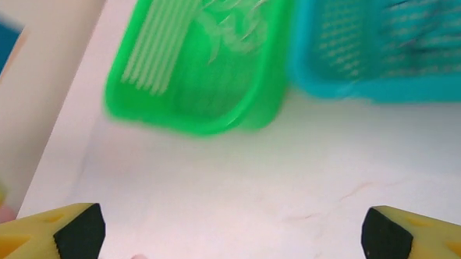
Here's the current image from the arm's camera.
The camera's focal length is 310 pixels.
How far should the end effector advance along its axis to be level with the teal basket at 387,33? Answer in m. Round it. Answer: 0.24 meters along the approach axis.
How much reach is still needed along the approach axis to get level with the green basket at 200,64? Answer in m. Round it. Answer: It's 0.38 meters.
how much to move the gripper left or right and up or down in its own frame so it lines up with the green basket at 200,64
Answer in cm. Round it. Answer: It's 5 centimeters left and 8 centimeters down in the gripper's frame.
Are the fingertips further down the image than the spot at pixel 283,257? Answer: No.
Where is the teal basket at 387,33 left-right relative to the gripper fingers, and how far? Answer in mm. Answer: About 156 millimeters right.
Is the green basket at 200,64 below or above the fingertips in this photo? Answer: The green basket at 200,64 appears above the fingertips in the photo.
